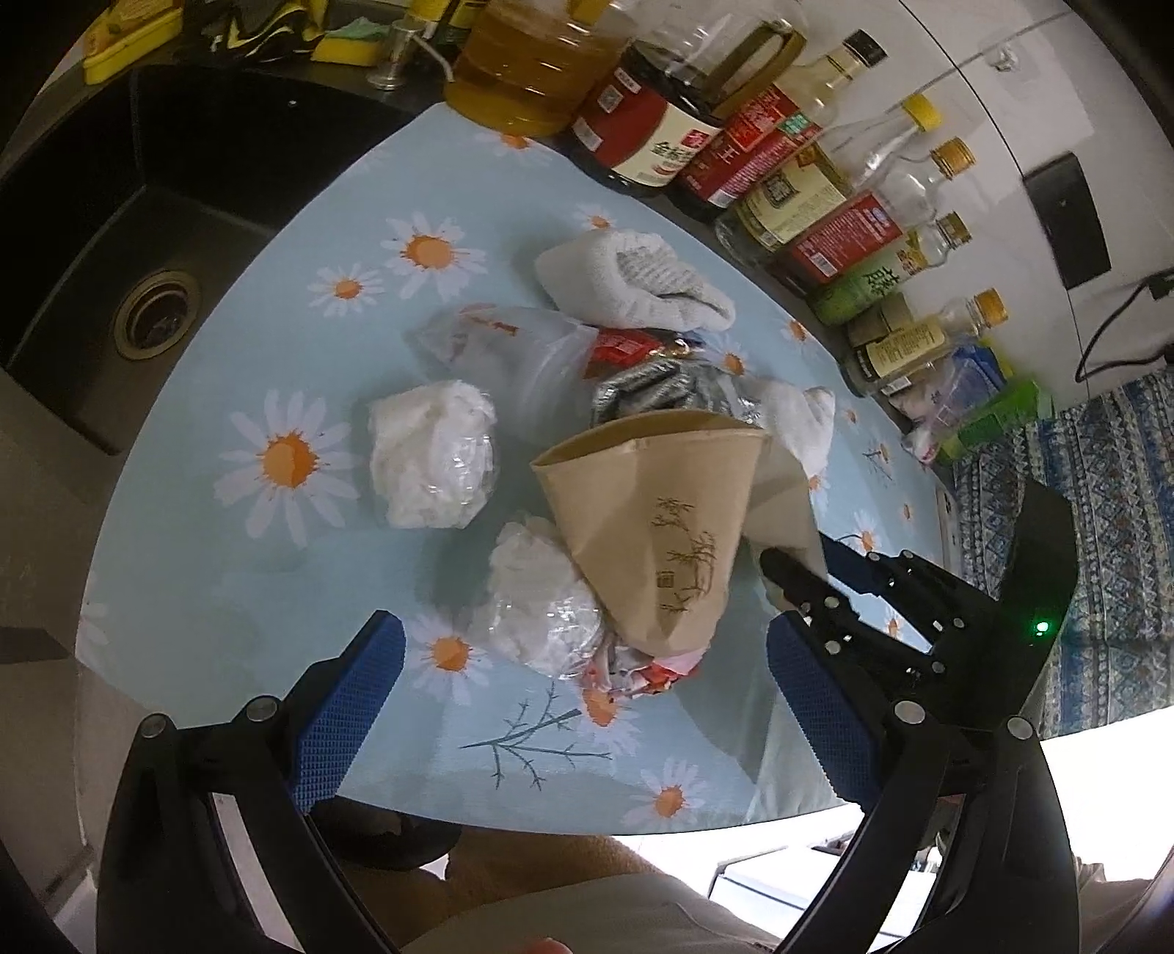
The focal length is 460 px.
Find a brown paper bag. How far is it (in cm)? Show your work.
Position in the image: (652, 514)
Edge pixels: (608, 619), (659, 411)
Size in pixels = √((659 − 608)² + (619 − 411)²) = 214 px
Real size ≈ 7.5 cm
Distance from the camera = focal length × real size ÷ size in pixels = 460 × 7.5 ÷ 214 = 16.1 cm
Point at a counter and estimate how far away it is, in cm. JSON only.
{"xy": [221, 588], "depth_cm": 13.0}
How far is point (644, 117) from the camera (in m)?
0.239
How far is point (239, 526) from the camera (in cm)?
13.9
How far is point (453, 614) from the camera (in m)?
0.176
